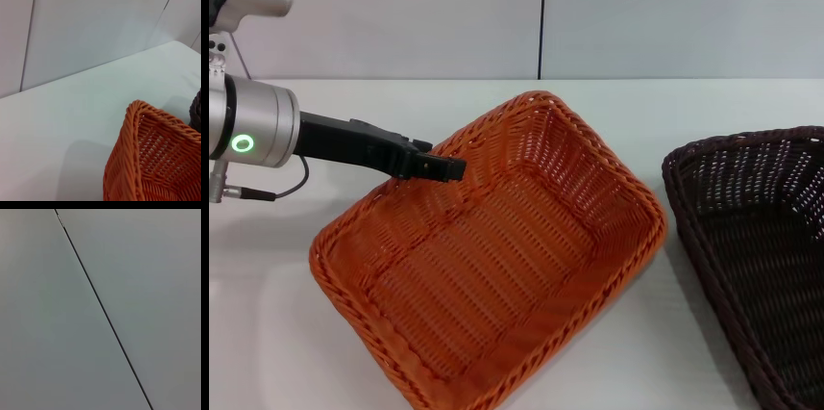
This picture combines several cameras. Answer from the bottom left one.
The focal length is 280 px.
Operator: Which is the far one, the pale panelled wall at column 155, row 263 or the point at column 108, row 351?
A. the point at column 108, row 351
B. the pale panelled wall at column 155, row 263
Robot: B.
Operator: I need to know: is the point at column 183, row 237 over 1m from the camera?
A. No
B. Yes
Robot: A.
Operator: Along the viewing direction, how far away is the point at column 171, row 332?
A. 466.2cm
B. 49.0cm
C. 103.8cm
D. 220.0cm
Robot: B.
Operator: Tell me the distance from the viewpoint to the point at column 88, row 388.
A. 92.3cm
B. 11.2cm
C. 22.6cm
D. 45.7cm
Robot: D.
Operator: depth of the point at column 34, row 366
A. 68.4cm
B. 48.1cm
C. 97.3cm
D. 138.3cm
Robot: B.
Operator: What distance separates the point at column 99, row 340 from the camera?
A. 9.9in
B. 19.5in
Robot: B.
